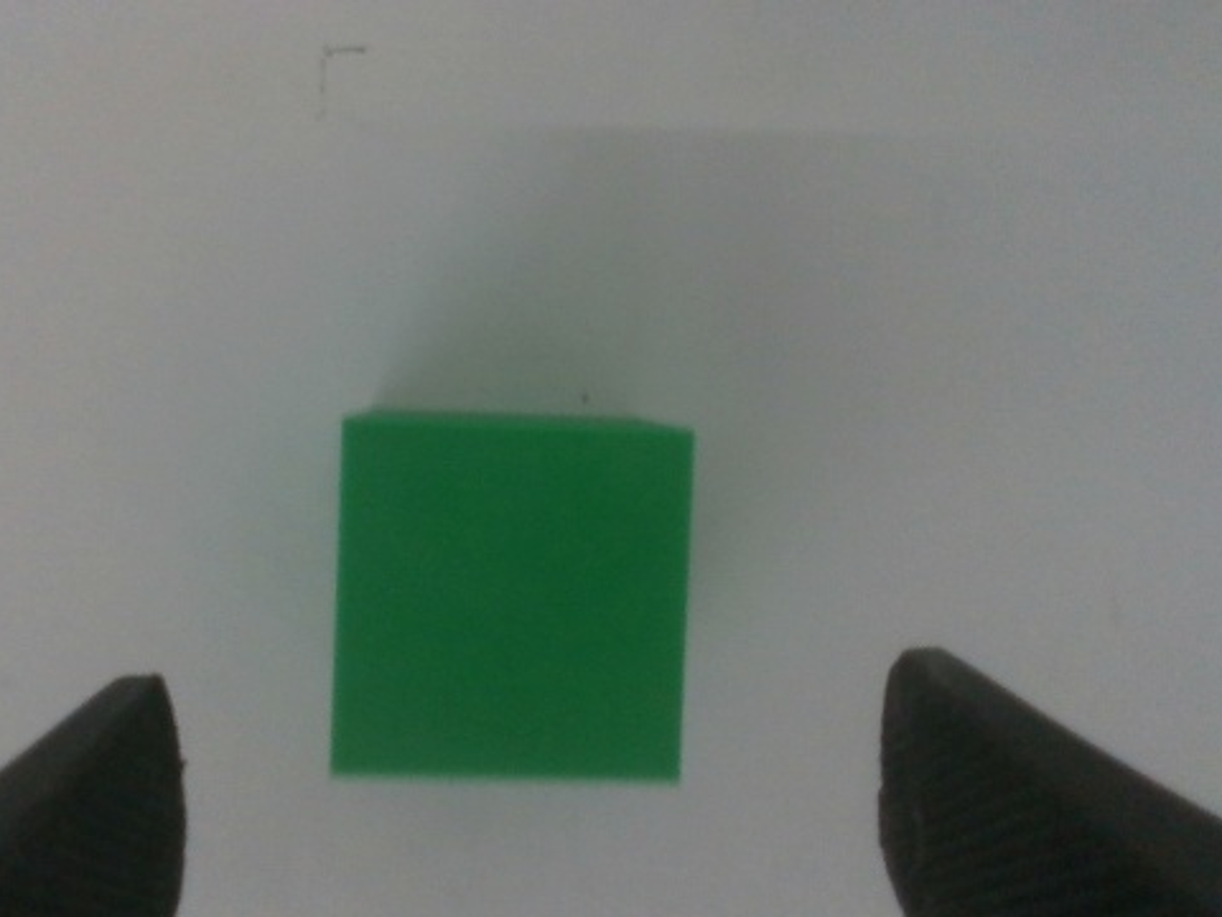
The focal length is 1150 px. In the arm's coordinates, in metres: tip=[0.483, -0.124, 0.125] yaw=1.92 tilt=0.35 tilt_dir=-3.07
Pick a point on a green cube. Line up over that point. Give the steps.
Green cube: at (512, 513)
Spot straight below the gripper: (504, 672)
Error right in the image ≈ 0.002 m
Error up in the image ≈ 0.022 m
Image right, in the arm's axes = (cos(yaw), sin(yaw)) = (cos(1.92), sin(1.92)) = (-0.342, 0.940)
Image up, in the arm's axes = (-sin(yaw), cos(yaw)) = (-0.940, -0.342)
Move = error right × image right + error up × image up = 0.002 × (-0.342, 0.940) + 0.022 × (-0.940, -0.342) = (-0.021, -0.006) m
Goal = tip + move = (0.483, -0.124) + (-0.021, -0.006) = (0.462, -0.130) m
Distance to move = √((-0.021)² + (-0.006)²) = 0.022 m
Lined up already (within 0.02 m)? 0.022 ≥ 0.02, so no
